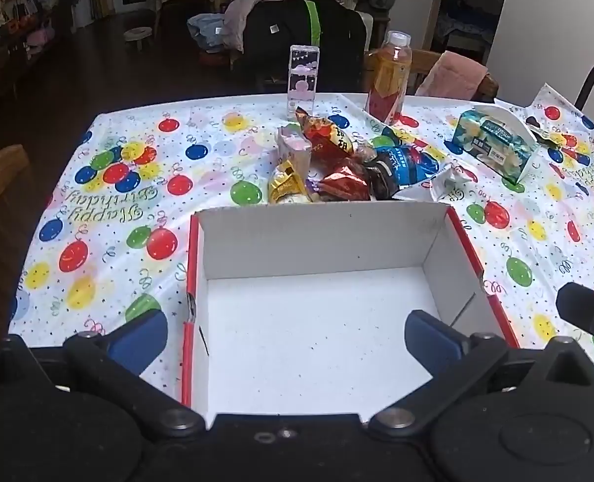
Prompt: Camera distance of the surface at [454, 247]? Roughly is fine. Don't use digits.
Response: Three hundred seventy-eight millimetres

Prompt: Along the viewing direction, how far away is the surface at [282, 19]? Roughly is fine. Don't use digits.
Response: One thousand seven hundred thirty-nine millimetres

Prompt: From where this photo was taken, how far away is the surface at [234, 103]? Roughly is fine. Don't use digits.
Response: Seven hundred six millimetres

Prompt: Estimate the camera's range to the surface at [377, 17]. Roughly is fine. Don't use digits.
Response: One thousand nine hundred five millimetres

Prompt: Please report the distance between the lens and the surface at [246, 115]. Roughly is fine. Don't use digits.
Response: Six hundred eighty millimetres

Prompt: Please tell me the depth of the surface at [36, 149] as seen from the camera. Roughly is fine. Don't use digits.
Response: One thousand seven hundred twenty-six millimetres

Prompt: If I'm looking through this camera, how far away is the surface at [293, 137]? Roughly is fine. Don't use digits.
Response: Five hundred twenty-two millimetres

Prompt: Work out how far the surface at [377, 17] is from the surface at [36, 149]. Roughly is fine. Don't use digits.
Response: Two thousand two hundred eight millimetres

